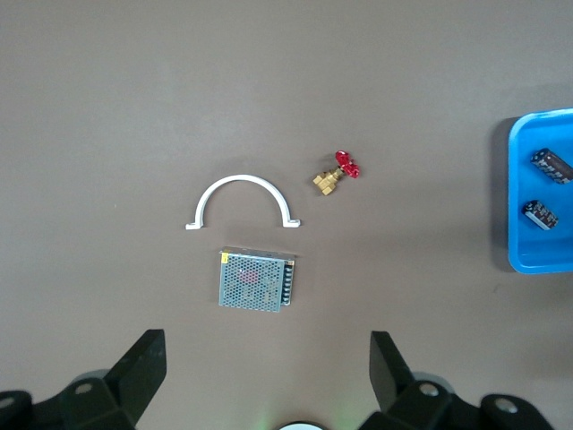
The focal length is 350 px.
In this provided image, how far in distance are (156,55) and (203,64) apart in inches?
3.22

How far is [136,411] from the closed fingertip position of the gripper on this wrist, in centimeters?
6.1

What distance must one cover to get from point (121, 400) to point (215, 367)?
0.62 meters

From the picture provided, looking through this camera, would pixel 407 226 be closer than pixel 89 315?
Yes

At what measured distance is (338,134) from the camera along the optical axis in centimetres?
58.3

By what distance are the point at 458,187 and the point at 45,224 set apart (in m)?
0.75

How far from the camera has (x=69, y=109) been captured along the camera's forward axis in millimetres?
602

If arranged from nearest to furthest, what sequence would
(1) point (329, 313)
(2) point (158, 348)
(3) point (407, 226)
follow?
1. (2) point (158, 348)
2. (3) point (407, 226)
3. (1) point (329, 313)

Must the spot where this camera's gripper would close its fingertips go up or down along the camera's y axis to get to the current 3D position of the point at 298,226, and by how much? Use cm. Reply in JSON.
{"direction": "up", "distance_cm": 4.9}

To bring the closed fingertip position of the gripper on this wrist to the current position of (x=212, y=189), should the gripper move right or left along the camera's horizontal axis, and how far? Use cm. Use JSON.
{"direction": "left", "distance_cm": 12.2}

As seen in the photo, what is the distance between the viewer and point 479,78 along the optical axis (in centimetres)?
55.2

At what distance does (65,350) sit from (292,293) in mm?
477

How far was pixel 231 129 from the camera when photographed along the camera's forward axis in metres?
0.59

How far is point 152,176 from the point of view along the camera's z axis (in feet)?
2.02

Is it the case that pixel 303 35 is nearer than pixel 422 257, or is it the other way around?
pixel 303 35

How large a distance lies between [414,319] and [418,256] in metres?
0.12

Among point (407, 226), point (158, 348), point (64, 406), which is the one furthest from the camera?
point (407, 226)

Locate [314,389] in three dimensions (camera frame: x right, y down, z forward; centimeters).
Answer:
(5.0, 33.4, 67.6)

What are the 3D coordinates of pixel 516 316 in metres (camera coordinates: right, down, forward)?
(0.412, 0.178, 0.624)

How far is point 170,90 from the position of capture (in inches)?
23.05

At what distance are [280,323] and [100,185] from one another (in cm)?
41.6

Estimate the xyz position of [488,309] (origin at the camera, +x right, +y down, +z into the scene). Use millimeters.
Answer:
(361, 165, 625)

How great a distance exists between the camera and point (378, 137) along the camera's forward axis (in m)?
0.58

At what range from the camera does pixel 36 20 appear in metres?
0.58

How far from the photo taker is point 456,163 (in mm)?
580

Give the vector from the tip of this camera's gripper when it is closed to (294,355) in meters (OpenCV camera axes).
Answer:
(0.019, 0.200, 0.501)
